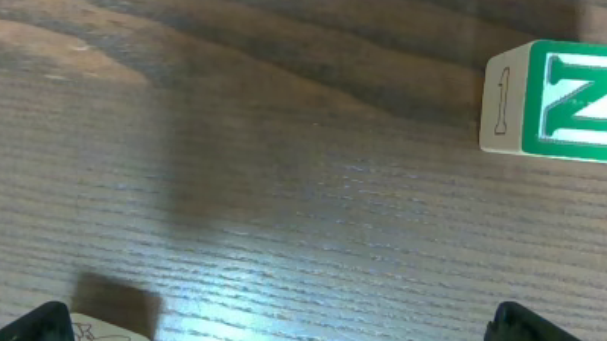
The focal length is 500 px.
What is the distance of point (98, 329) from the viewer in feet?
0.509

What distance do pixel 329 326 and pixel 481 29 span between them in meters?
0.106

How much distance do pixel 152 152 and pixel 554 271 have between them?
0.134 metres

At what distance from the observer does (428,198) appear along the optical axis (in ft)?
0.525

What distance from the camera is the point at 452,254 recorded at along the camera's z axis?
161mm

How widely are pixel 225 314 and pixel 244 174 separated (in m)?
0.046

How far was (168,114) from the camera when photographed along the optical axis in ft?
0.516

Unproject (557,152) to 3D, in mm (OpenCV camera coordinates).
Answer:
(64, -5, 129)

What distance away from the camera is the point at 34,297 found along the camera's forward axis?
0.528ft

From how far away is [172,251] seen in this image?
0.160m

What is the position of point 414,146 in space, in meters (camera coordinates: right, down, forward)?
(0.035, -0.008, 0.159)

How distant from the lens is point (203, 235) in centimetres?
16.0

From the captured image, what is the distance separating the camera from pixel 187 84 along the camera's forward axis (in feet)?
0.514

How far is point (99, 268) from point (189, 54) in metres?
0.076

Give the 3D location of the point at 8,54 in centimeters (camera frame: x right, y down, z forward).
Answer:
(-9.7, -3.8, 15.5)

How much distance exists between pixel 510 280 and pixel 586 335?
0.099ft

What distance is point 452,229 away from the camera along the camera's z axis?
161 millimetres

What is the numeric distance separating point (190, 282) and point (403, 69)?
0.097 m
